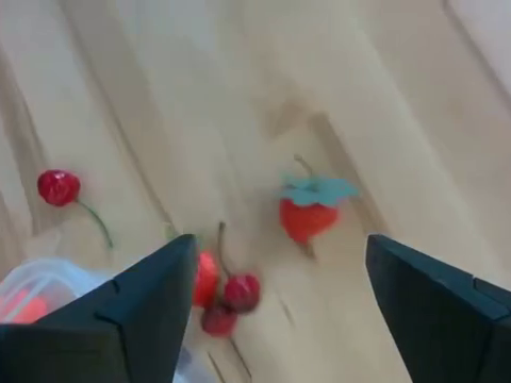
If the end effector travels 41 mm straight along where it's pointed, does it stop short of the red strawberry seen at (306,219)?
yep
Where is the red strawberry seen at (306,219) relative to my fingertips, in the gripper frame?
The gripper should go 1.7 cm to the right, 3.0 cm down and 8.7 cm forward.
